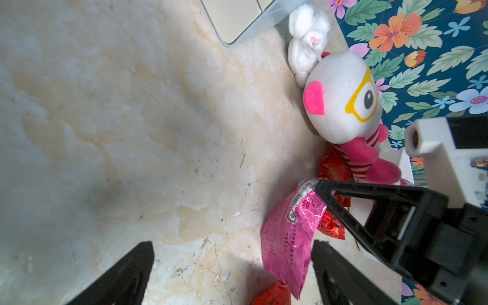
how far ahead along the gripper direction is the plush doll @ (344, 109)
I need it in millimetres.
Roughly 135 mm.
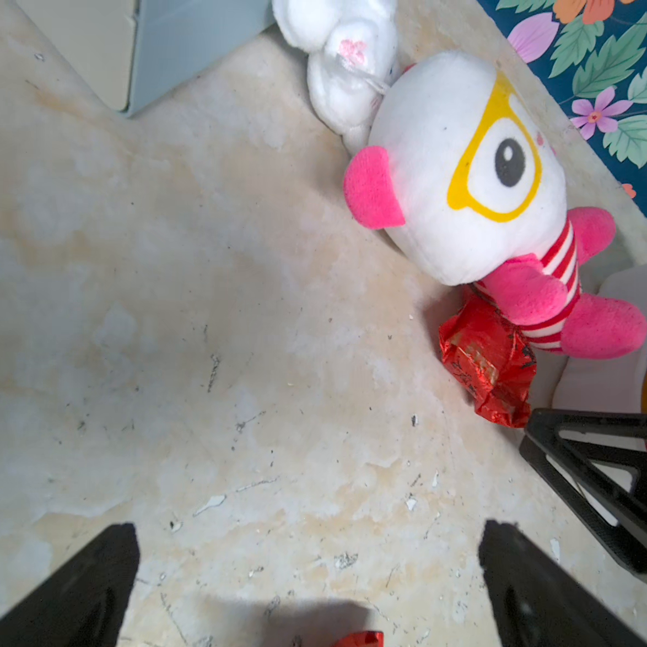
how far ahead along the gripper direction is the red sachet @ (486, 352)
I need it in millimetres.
Roughly 135 mm.
